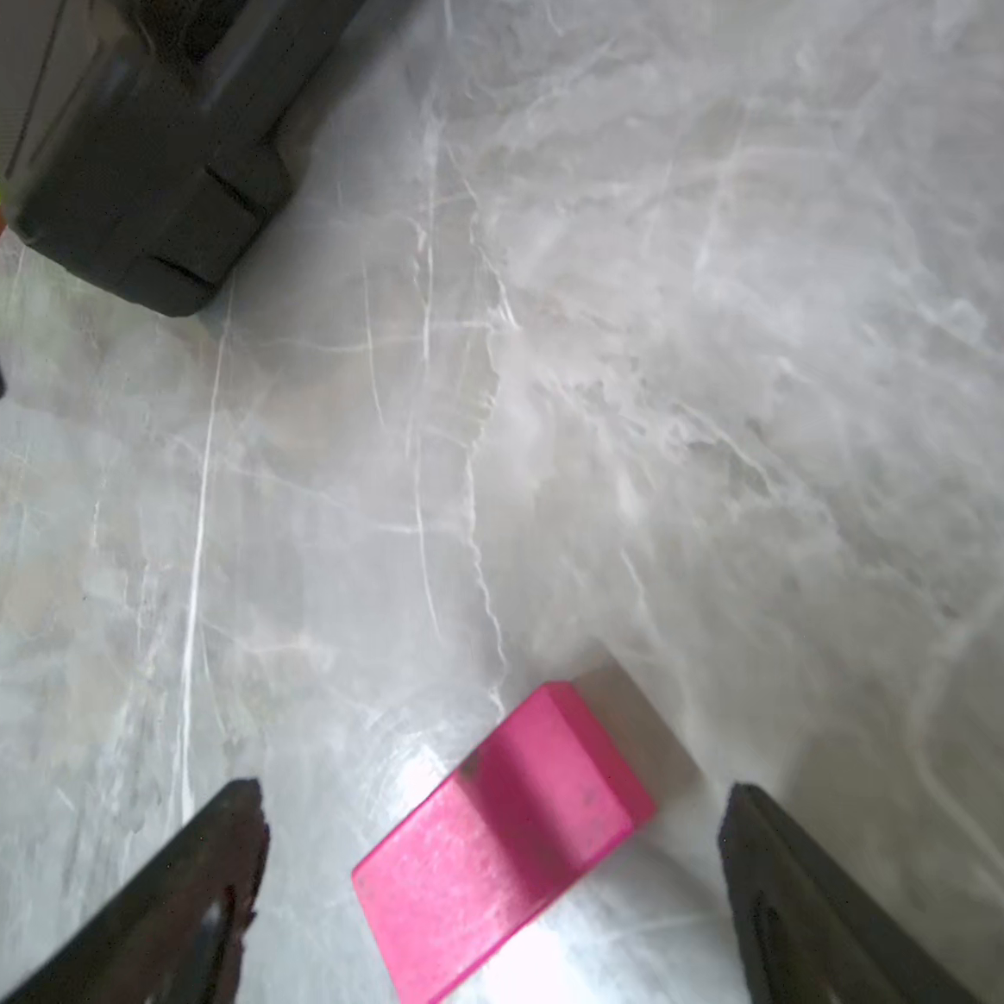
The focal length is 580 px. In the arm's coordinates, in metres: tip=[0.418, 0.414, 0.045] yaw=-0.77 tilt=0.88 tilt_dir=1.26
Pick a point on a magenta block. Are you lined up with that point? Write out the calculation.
Magenta block: at (504, 853)
Where the gripper would land if lowered vertically: (540, 799)
Error right in the image ≈ -0.009 m
Error up in the image ≈ -0.010 m
Image right, in the arm's axes = (cos(yaw), sin(yaw)) = (cos(-0.77), sin(-0.77)) = (0.718, -0.696)
Image up, in the arm's axes = (-sin(yaw), cos(yaw)) = (0.696, 0.718)
Move = error right · image right + error up · image up = -0.009 · (0.718, -0.696) + (-0.010) · (0.696, 0.718) = (-0.013, -0.001) m
Goal = tip + move = (0.418, 0.414) + (-0.013, -0.001) = (0.405, 0.413) m
Length of the move = √((-0.013)² + (-0.001)²) = 0.013 m
Lined up (within 0.02 m)? 0.013 < 0.02, so yes
